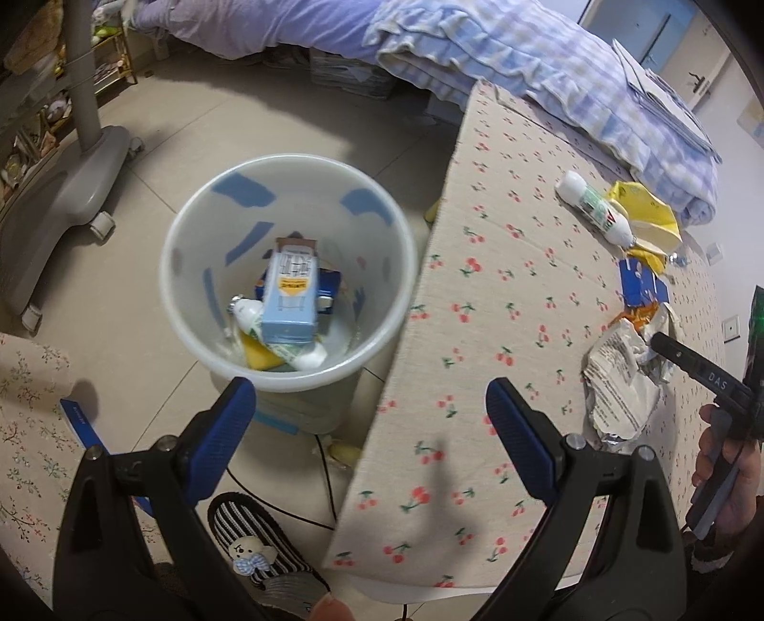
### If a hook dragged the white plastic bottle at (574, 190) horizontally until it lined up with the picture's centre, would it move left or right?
left

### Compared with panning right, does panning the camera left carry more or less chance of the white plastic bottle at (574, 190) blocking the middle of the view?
less

